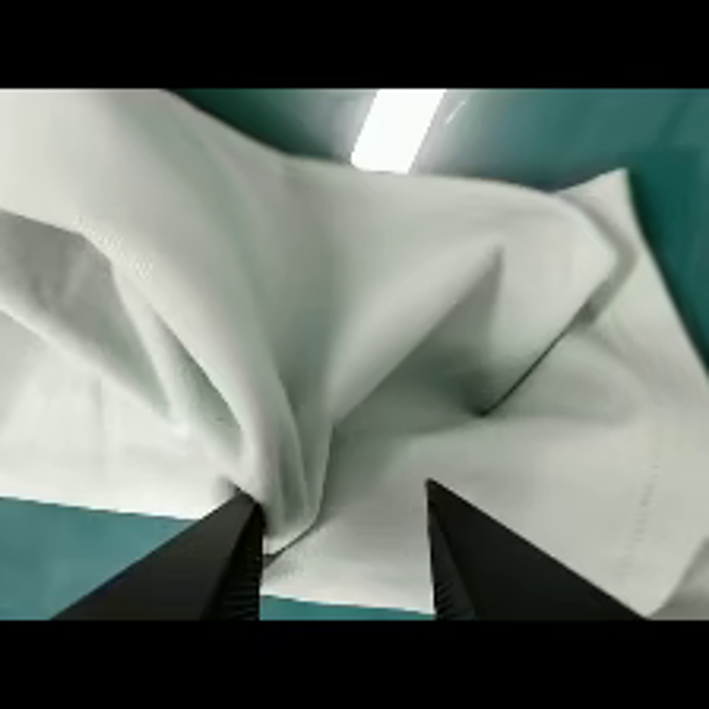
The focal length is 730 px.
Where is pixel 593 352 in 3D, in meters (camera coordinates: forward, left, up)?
(0.210, -0.083, 0.012)

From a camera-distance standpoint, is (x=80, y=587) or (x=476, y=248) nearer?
(x=476, y=248)

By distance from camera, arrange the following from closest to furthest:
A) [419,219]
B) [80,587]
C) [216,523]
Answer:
[216,523]
[419,219]
[80,587]

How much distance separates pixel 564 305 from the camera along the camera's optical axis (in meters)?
0.198

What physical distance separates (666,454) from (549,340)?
50mm

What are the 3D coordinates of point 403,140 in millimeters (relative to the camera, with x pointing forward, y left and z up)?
(242, -32, 84)

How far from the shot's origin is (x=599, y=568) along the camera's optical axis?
228mm

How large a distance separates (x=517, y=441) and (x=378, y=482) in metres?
0.043

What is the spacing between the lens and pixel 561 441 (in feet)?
0.703

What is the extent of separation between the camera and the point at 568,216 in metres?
0.192

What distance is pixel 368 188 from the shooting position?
0.199m

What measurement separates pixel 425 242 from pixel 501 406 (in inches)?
2.22

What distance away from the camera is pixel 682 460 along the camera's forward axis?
0.697 feet

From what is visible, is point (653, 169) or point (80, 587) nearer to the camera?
point (653, 169)

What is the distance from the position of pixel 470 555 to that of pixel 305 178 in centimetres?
11.6

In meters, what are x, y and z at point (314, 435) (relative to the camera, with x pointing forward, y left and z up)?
(0.198, -0.002, -0.011)

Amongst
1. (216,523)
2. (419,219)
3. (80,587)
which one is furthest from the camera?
(80,587)

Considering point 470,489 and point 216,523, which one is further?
point 470,489

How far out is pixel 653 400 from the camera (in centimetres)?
21.1

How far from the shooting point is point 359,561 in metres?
0.217

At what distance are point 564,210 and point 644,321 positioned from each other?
0.042 m

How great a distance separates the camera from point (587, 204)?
20.1 cm
